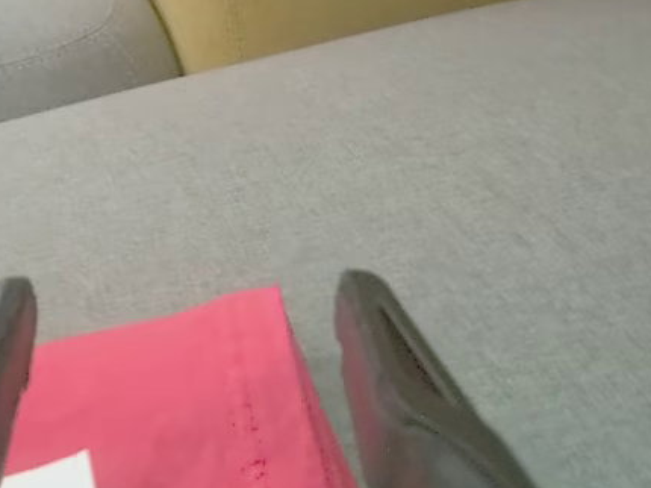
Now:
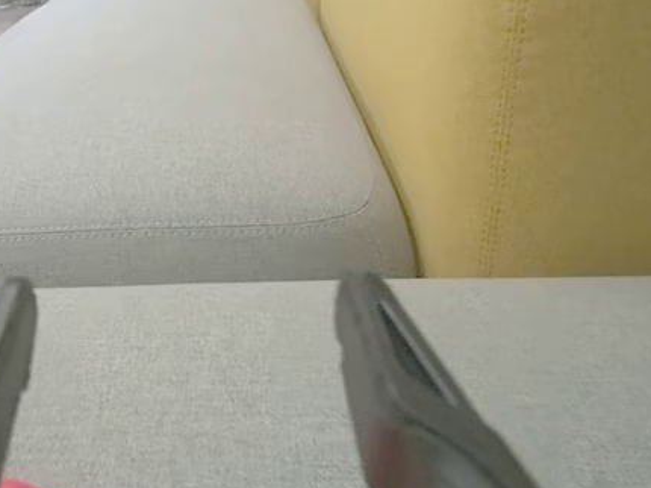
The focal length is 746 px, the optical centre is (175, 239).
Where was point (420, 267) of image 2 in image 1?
[181, 67]
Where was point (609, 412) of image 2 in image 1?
[323, 174]
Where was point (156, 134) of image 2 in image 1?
out of view
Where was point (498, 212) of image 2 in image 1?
out of view
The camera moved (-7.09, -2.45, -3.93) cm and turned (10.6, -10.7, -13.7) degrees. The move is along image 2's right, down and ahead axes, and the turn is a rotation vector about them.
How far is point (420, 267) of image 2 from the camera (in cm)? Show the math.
Same point in image 1: (181, 67)
Lens distortion: small
Corrected for the turn = (181, 67) rotated by (-10.6, 10.7, 13.7) degrees = (344, 228)
Disparity in x = 344 - 420 = -76 px
Pixels from centre = 344 - 175 = 169 px
Depth = (focal length * move right - pixels from centre * move ahead) / disparity = (746 * (-7.09) - 169 * (-3.93)) / (-76) = (-5289.14 - (-664.17)) / (-76) = -4624.97 / (-76) = 60.9 cm
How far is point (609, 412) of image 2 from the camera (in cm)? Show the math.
Same point in image 1: (323, 174)
Lens distortion: small
Corrected for the turn = (323, 174) rotated by (-10.6, 10.7, 13.7) degrees = (471, 369)
Disparity in x = 471 - 609 = -138 px
Pixels from centre = 471 - 175 = 296 px
Depth = (focal length * move right - pixels from centre * move ahead) / disparity = (746 * (-7.09) - 296 * (-3.93)) / (-138) = (-5289.14 - (-1163.28)) / (-138) = -4125.86 / (-138) = 29.9 cm
